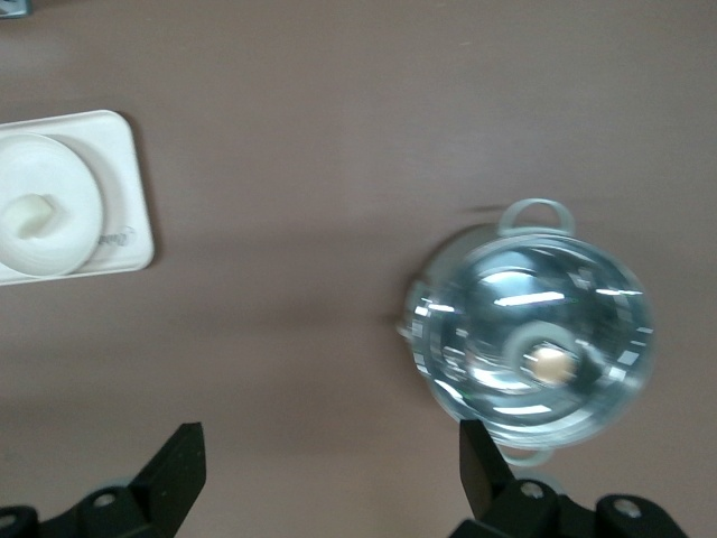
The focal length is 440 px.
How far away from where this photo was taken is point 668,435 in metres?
0.598

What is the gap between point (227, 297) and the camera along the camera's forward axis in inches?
24.47

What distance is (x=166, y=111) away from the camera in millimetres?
580

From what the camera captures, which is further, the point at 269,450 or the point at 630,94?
the point at 269,450

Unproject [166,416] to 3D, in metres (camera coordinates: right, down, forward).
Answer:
(-0.301, 0.225, 0.665)

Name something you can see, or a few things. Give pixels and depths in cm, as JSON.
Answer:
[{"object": "lidded steel pot", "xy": [532, 349], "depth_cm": 42.9}, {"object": "bun", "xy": [28, 216], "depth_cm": 61.8}]

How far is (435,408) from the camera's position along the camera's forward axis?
2.047ft

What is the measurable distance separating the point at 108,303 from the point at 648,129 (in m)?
0.771

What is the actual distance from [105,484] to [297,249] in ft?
1.667

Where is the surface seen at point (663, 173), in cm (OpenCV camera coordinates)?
(38.0, -12.2, 53.9)

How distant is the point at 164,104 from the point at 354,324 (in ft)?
1.294

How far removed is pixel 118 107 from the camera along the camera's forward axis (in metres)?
0.584

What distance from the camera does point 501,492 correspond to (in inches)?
4.27

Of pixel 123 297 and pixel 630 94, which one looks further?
pixel 123 297

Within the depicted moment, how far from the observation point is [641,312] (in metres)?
0.463

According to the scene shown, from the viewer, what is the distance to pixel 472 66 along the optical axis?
53.6cm

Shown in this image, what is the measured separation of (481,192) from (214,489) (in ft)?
1.987

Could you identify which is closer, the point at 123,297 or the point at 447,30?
the point at 447,30
